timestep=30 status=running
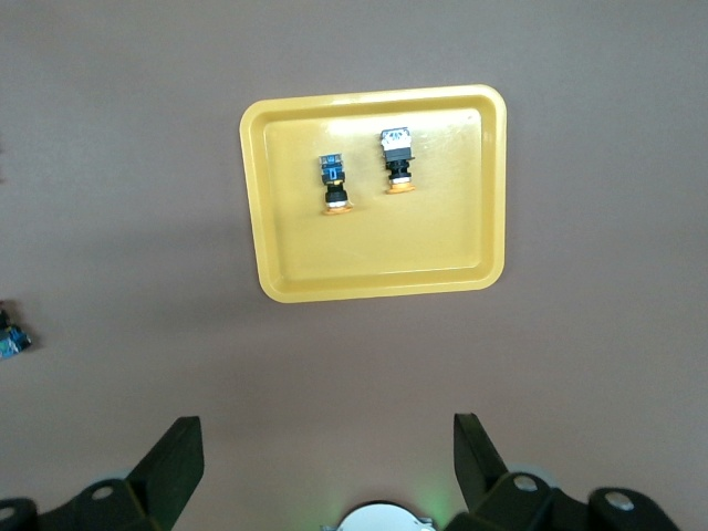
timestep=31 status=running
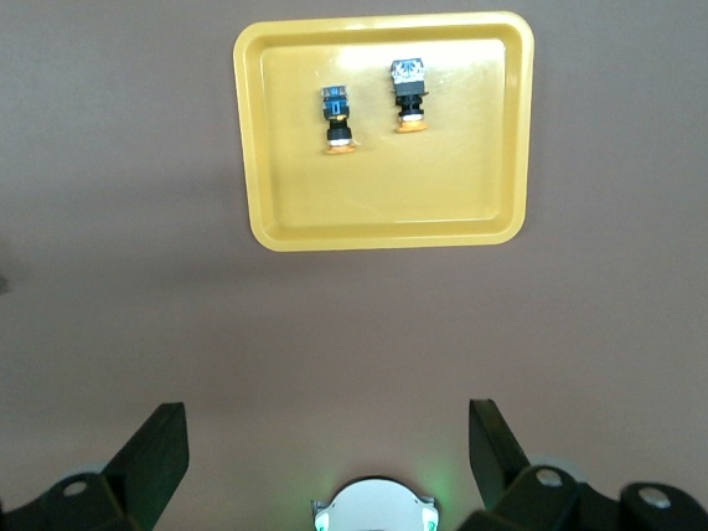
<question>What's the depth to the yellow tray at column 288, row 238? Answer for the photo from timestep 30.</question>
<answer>0.593 metres</answer>
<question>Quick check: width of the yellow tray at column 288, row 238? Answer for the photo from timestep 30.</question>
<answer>0.335 metres</answer>
